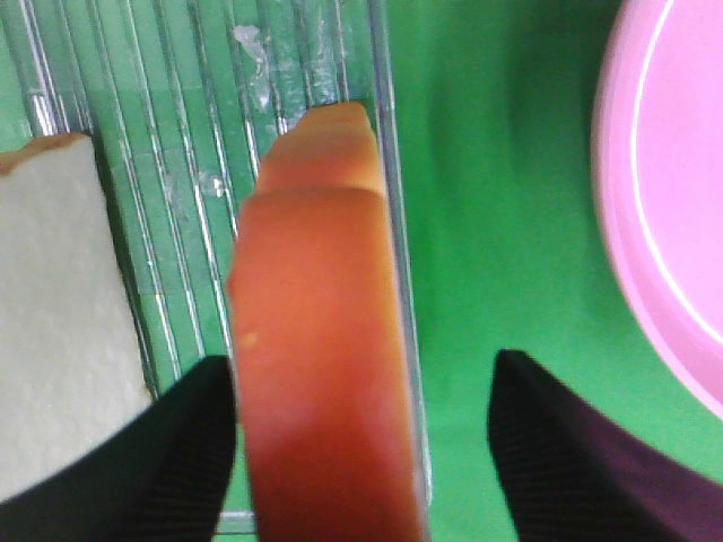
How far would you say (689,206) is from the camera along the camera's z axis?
17.3 centimetres

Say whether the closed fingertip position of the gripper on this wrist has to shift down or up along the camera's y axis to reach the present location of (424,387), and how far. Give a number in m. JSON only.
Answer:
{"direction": "down", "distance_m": 0.022}

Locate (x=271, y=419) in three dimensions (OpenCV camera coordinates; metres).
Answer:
(-0.010, 0.019, 0.063)

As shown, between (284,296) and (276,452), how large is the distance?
0.68 inches

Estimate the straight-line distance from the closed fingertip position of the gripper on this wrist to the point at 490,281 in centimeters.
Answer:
9.0

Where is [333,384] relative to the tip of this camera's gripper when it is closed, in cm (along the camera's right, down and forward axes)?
(-0.3, -1.6, -5.9)

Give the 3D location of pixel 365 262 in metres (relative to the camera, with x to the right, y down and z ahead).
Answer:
(0.001, 0.002, 0.067)

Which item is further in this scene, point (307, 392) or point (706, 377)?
point (706, 377)

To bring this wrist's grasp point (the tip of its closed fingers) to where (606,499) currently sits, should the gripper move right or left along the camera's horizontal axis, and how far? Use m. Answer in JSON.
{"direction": "right", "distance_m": 0.031}

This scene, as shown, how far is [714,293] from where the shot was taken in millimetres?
178

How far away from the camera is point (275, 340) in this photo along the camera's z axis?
6.3 cm

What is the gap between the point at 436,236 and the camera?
0.634ft

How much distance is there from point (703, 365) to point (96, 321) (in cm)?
19.2

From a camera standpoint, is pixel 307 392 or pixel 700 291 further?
pixel 700 291

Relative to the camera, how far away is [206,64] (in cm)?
18.4

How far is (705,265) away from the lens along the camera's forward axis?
176 mm

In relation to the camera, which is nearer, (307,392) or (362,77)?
(307,392)

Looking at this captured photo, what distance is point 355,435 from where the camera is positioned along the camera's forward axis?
0.203 ft

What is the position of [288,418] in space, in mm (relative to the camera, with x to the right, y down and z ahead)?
(-8, 19, 62)

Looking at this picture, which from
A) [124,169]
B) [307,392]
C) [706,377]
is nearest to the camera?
[307,392]

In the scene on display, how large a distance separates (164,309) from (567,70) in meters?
0.16

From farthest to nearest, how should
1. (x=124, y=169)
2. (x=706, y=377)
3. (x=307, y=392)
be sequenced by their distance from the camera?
(x=124, y=169), (x=706, y=377), (x=307, y=392)

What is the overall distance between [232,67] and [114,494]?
14.5 cm

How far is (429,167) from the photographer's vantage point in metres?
0.19

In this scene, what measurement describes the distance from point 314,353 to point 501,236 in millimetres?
140

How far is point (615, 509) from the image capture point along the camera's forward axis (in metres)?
0.07
